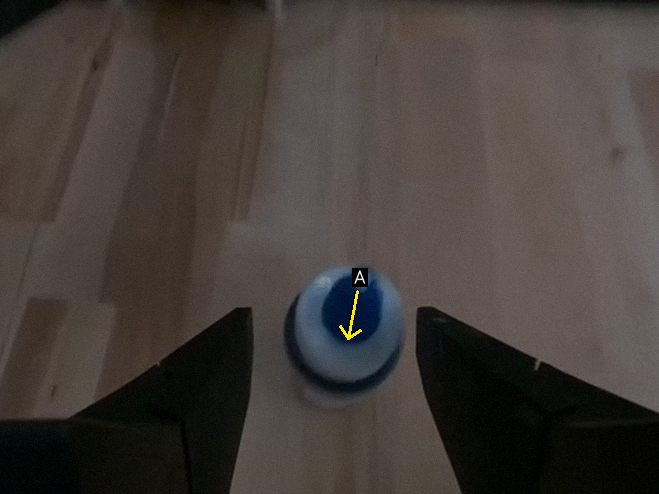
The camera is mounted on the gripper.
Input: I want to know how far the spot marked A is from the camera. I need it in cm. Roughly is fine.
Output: 10 cm.
